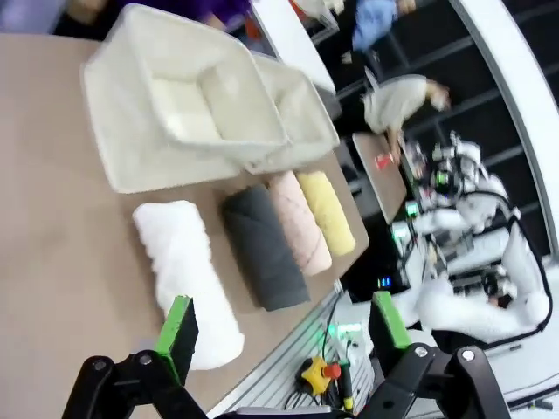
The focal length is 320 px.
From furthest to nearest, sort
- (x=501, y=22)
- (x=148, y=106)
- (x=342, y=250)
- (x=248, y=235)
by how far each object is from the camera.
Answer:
(x=501, y=22), (x=342, y=250), (x=248, y=235), (x=148, y=106)

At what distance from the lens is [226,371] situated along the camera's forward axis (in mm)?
427

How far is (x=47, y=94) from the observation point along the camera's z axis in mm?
325

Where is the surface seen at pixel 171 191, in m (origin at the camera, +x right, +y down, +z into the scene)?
(-0.164, -0.035, 0.466)

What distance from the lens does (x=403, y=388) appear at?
7.8 cm

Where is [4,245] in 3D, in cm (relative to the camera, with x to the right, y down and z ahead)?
(-28.7, 3.3, 24.1)

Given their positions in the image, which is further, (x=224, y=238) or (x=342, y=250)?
(x=342, y=250)

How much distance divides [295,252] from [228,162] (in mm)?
242

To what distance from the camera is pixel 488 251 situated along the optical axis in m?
3.610

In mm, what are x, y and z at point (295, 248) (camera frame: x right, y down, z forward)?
(35, 70, 650)

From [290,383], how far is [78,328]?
605mm

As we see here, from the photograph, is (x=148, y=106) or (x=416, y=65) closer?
(x=148, y=106)

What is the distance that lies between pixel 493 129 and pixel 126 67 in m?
4.429

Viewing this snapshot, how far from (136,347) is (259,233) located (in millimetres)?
258

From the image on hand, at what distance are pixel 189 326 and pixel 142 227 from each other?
0.269 m

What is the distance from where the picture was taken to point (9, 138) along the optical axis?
0.882 feet

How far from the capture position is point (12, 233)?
0.827 ft

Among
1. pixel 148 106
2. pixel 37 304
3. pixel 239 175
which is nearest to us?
pixel 37 304

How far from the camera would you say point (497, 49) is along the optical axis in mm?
3045

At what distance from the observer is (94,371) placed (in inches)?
3.23

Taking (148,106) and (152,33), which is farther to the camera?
(152,33)

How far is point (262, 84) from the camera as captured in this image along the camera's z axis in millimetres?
547

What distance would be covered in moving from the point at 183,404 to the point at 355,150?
7.233 ft
